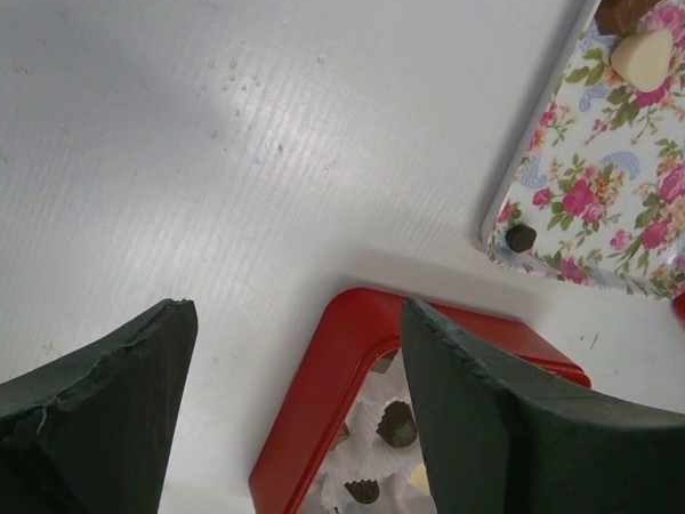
If the image were flipped top to bottom before planning, on which side, left or right, would the floral tray @ x=643, y=176 appear?
1. right 2. left
1
With pixel x increasing to the right, is the floral tray @ x=643, y=176's x-coordinate minus the image centre's x negative or positive?
1. positive 2. negative
1
